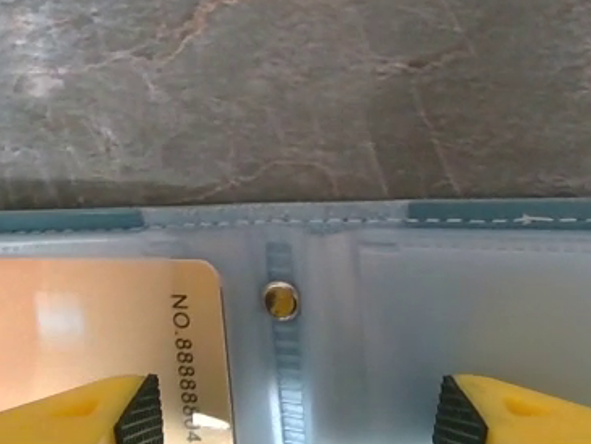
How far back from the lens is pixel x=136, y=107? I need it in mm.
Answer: 104
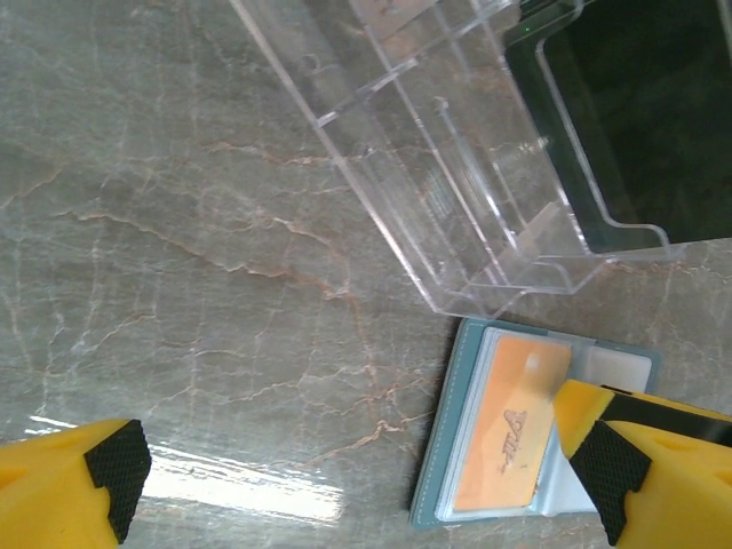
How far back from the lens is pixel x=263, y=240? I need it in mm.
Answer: 169
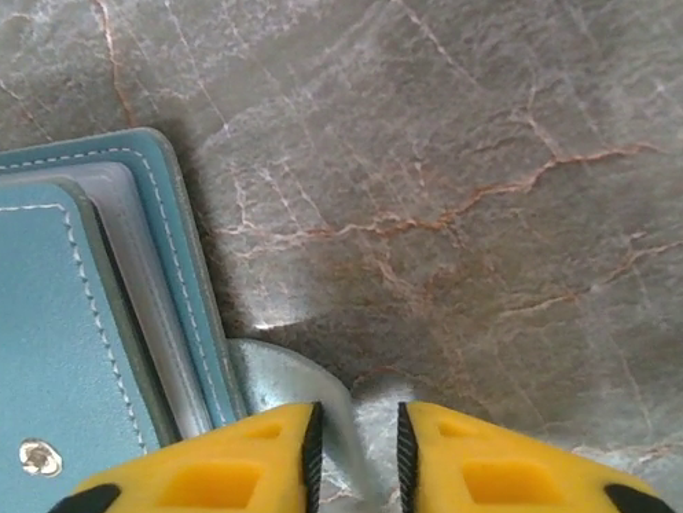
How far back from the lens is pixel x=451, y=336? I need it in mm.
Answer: 92
